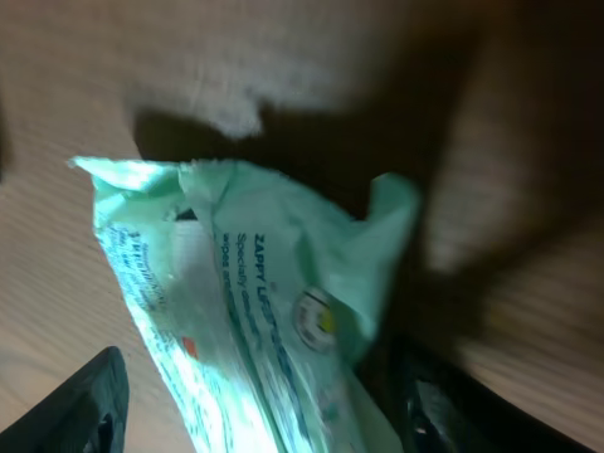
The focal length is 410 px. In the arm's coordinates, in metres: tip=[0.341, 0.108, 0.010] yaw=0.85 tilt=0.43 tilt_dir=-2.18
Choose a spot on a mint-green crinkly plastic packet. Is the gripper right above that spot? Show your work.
Mint-green crinkly plastic packet: at (253, 271)
Spot straight below the gripper: (244, 374)
Gap right in the image ≈ 0.004 m
Gap up in the image ≈ 0.032 m
Image right, in the arm's axes = (cos(yaw), sin(yaw)) = (cos(0.85), sin(0.85)) = (0.660, 0.751)
Image up, in the arm's axes = (-sin(yaw), cos(yaw)) = (-0.751, 0.660)
Move = gap right × image right + gap up × image up = 0.004 × (0.660, 0.751) + 0.032 × (-0.751, 0.660) = (-0.021, 0.024) m
Target = tip + move = (0.341, 0.108) + (-0.021, 0.024) = (0.320, 0.132) m
Length of the move = √((-0.021)² + 0.024²) = 0.032 m
Lined up (within 0.02 m)? 0.032 ≥ 0.02, so no
